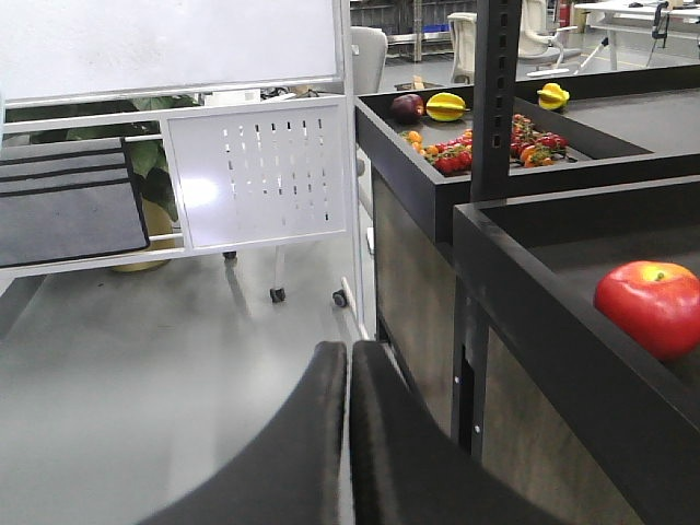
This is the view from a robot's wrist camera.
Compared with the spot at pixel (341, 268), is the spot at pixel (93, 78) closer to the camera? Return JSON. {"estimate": true}
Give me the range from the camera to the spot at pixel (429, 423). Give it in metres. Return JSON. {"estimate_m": 0.08}
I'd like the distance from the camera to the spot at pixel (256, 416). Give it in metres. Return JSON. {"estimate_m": 1.45}
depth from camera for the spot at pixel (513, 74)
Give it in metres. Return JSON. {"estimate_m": 0.70}
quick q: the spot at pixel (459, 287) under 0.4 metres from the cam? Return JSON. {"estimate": false}
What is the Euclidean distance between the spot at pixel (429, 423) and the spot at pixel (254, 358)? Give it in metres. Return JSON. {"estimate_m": 1.65}
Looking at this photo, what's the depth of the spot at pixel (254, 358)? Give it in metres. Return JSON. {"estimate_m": 1.67}
